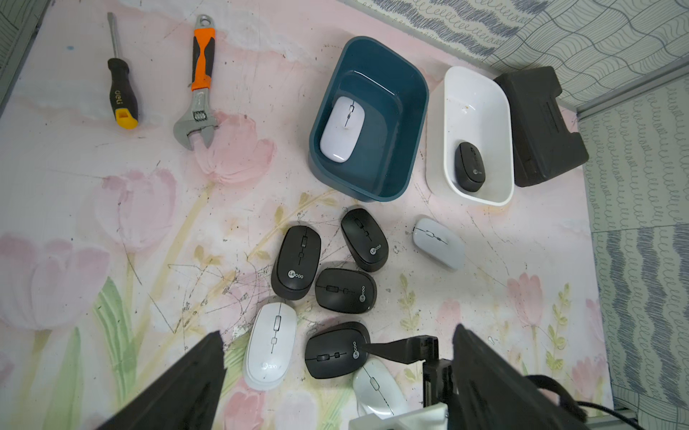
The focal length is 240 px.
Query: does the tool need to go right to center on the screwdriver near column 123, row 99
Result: no
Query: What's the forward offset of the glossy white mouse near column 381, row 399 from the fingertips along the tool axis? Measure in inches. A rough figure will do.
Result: approximately 5 in
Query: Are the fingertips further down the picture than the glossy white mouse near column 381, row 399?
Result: no
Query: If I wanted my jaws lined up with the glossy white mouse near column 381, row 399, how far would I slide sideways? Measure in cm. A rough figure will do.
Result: right 6 cm
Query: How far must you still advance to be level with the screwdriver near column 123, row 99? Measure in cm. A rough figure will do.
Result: approximately 26 cm
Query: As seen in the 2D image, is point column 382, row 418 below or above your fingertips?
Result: below
